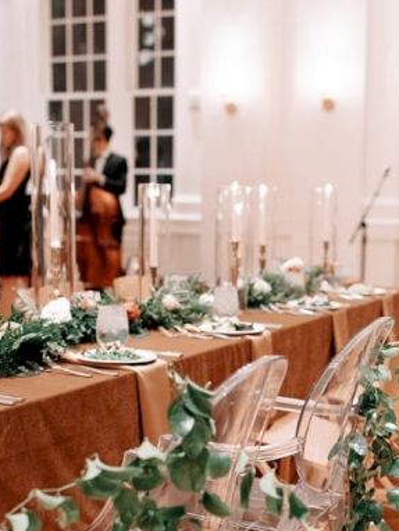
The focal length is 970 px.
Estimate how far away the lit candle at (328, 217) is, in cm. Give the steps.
Opposite edges: (328, 183), (326, 245)
True size: about 29.2 cm
Size in pixels = sqrt((328 - 326)^2 + (245 - 183)^2) = 62 px
Distance = focal length * true size / size in pixels = 970 * 29.2 / 62 = 456.8 cm
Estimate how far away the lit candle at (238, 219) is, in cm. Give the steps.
Opposite edges: (238, 201), (236, 242)
True size: about 15.7 cm
Size in pixels = sqrt((238 - 236)^2 + (242 - 201)^2) = 41 px
Distance = focal length * true size / size in pixels = 970 * 15.7 / 41 = 371.4 cm
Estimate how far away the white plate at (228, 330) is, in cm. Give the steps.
Opposite edges: (199, 330), (265, 330)
True size: about 21.6 cm
Size in pixels = 265 - 199 = 66 px
Distance = focal length * true size / size in pixels = 970 * 21.6 / 66 = 317.5 cm
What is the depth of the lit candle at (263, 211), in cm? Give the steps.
Opposite edges: (263, 183), (263, 245)
True size: about 27.0 cm
Size in pixels = 245 - 183 = 62 px
Distance = focal length * true size / size in pixels = 970 * 27.0 / 62 = 422.4 cm
